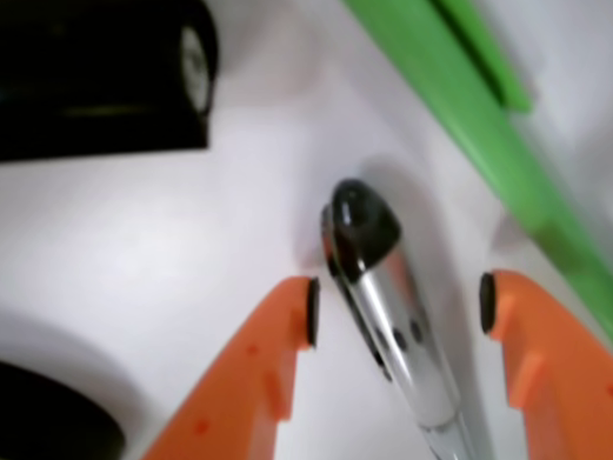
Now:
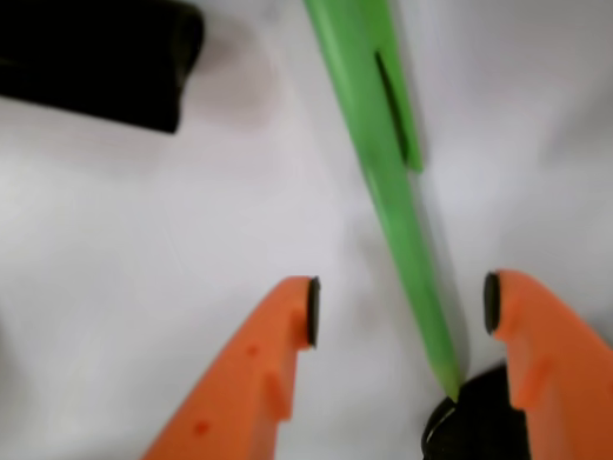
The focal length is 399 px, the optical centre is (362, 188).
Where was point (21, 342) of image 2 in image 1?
[166, 402]
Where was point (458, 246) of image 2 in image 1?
[609, 193]
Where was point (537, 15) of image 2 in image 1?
out of view
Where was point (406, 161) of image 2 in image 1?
[503, 102]
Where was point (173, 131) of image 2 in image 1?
[206, 144]
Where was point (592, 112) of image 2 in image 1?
out of view
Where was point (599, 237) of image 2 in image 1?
out of view
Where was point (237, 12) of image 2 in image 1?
out of view
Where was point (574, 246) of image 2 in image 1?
out of view
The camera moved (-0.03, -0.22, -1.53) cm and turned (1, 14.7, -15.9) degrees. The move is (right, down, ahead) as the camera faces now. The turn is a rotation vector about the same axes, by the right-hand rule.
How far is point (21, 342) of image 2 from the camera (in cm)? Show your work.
Match in image 1: (166, 402)
Lens distortion: small
Without the rotation = (166, 402) rotated by (-1, -14.7, 15.9) degrees = (-55, 365)
Disparity in x = -55 - 21 = -76 px
Pixels from centre = -55 - 362 = -417 px
Depth = (focal length * move right - pixels from centre * move ahead) / disparity = (399 * (-0.03) - (-417) * (-1.53)) / (-76) = (-11.97 - 638.01) / (-76) = -649.98 / (-76) = 8.6 cm
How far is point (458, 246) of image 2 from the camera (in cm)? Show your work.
Match in image 1: (609, 193)
Lens distortion: small
Without the rotation = (609, 193) rotated by (-1, -14.7, 15.9) degrees = (476, 246)
Disparity in x = 476 - 458 = 18 px
Pixels from centre = 476 - 362 = 114 px
Depth = (focal length * move right - pixels from centre * move ahead) / disparity = (399 * (-0.03) - 114 * (-1.53)) / 18 = (-11.97 - (-174.42)) / 18 = 162.45 / 18 = 9.0 cm
